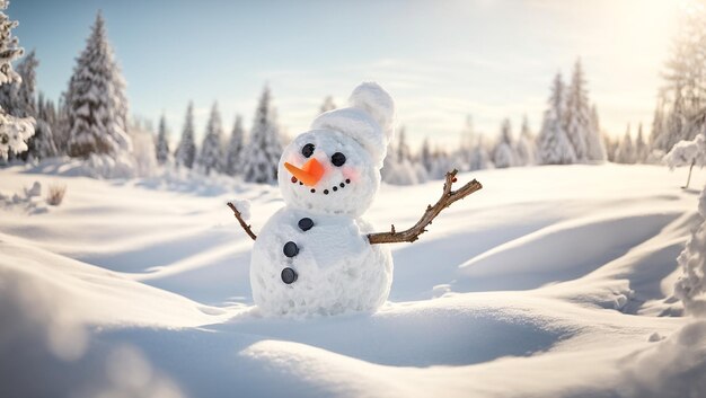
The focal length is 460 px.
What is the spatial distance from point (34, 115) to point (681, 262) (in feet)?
80.2

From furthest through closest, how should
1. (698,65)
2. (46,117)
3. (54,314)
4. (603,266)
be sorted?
(46,117)
(698,65)
(603,266)
(54,314)

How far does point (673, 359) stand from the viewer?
2.33m

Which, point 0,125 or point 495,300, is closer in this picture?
point 495,300

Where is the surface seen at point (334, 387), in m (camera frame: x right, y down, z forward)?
(-0.09, 0.88, 2.15)

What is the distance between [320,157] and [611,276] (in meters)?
3.88

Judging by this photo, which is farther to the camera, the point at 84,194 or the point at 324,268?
the point at 84,194

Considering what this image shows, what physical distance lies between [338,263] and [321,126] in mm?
1247

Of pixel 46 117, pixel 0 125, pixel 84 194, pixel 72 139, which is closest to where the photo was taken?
pixel 0 125

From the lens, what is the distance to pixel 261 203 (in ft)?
48.8

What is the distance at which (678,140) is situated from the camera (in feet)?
27.8

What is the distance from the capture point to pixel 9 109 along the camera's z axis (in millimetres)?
16609

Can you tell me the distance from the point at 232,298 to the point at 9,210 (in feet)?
20.2

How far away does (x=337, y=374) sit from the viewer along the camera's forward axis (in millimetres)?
2264

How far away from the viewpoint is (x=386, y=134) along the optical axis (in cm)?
429

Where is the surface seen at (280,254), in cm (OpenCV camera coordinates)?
(-58, 44, 368)

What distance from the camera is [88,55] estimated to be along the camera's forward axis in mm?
23188

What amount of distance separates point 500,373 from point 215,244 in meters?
6.84

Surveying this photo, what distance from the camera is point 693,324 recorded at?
2.55 m

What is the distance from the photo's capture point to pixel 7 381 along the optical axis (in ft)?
6.93

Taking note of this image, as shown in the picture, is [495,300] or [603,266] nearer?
[495,300]

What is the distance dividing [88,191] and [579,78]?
3042 centimetres

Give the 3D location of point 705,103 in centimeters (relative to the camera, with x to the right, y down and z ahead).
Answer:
(577, -157, 752)
